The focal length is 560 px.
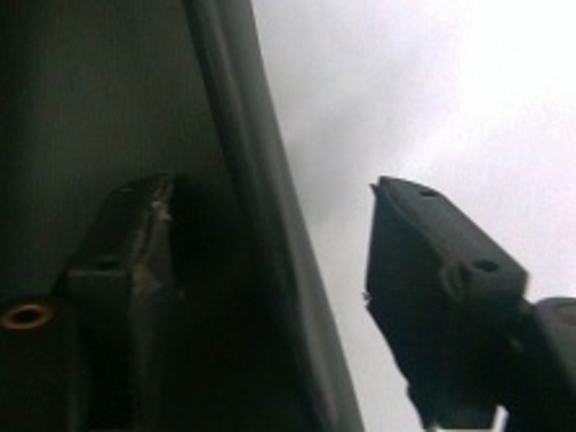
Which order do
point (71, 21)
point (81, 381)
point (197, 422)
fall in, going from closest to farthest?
1. point (81, 381)
2. point (71, 21)
3. point (197, 422)

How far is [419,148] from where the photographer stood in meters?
0.137

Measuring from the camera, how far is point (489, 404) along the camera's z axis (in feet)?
0.258

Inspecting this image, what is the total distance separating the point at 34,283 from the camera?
12.1cm

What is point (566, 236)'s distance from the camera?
146 mm

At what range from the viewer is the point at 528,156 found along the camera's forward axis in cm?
14.1

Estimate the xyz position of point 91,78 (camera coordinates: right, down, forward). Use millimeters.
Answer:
(-40, -28, 109)

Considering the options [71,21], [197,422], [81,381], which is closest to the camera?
[81,381]

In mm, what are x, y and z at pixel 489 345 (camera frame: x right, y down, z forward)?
(26, 17, 76)

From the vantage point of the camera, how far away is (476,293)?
74mm

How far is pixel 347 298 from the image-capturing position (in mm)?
134

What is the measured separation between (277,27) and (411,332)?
0.247 feet

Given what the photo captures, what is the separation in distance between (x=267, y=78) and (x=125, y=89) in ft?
0.114

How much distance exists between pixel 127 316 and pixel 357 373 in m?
0.079

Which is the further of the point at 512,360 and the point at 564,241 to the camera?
the point at 564,241

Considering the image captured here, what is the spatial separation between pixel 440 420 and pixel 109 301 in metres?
0.047

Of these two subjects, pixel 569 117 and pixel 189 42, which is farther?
pixel 569 117

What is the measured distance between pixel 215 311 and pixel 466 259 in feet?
0.199

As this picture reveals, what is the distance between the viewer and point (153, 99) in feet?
0.361

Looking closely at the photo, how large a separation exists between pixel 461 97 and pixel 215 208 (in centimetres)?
6.4

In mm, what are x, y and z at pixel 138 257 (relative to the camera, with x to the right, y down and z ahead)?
(-21, 6, 77)

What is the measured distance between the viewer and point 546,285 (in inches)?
5.84

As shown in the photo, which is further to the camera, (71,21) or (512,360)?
(71,21)
